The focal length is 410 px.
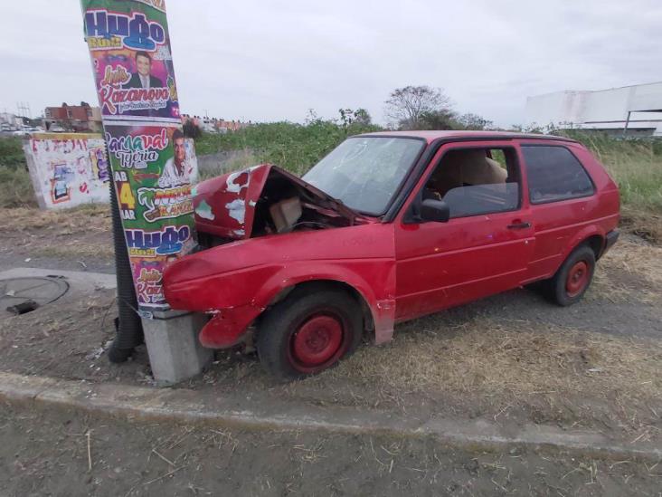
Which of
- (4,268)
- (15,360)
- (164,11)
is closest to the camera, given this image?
(164,11)

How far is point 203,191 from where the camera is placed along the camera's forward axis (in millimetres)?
2881

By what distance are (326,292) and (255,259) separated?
551 mm

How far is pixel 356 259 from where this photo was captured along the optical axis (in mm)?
2650

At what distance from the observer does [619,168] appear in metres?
9.65

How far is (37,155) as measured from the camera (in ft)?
28.5

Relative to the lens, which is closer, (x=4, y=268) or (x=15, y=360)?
(x=15, y=360)

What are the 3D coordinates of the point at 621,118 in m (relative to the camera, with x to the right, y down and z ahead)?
(25.95, -11.62, 36.31)

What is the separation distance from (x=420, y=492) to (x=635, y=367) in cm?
212

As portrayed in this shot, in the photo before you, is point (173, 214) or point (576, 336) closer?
point (173, 214)

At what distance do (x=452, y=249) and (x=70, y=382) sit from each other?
2.87 m

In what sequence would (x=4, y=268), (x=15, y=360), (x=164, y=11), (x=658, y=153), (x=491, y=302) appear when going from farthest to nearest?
1. (x=658, y=153)
2. (x=4, y=268)
3. (x=491, y=302)
4. (x=15, y=360)
5. (x=164, y=11)

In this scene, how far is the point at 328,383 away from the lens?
2814 millimetres

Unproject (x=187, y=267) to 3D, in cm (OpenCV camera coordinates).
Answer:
(-84, 11, 237)

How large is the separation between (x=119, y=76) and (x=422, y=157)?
1974mm

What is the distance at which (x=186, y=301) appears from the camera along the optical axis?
2381 millimetres

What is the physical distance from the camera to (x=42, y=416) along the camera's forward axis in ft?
8.51

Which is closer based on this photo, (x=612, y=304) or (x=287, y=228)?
(x=287, y=228)

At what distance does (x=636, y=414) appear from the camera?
2.60 m

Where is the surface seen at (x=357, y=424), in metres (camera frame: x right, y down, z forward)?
(0.16, 1.05, 2.44)

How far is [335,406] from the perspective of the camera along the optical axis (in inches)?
102

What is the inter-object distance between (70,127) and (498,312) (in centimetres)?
1625

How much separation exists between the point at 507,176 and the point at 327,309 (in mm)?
2005
